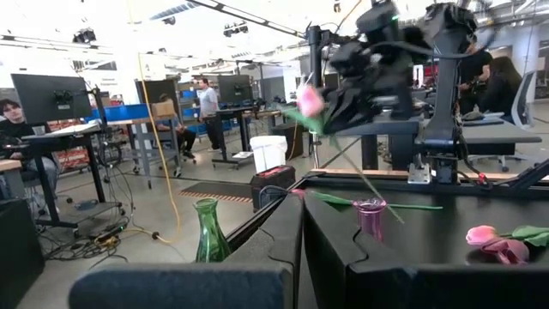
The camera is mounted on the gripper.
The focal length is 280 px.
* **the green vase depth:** 15.7 inches.
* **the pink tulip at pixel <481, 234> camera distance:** 16.7 inches.
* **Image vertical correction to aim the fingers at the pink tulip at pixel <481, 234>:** Down.
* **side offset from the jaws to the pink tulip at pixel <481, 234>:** Right by 12.0 inches.
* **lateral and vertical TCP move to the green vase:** Left by 4.1 inches; down by 8.3 inches.
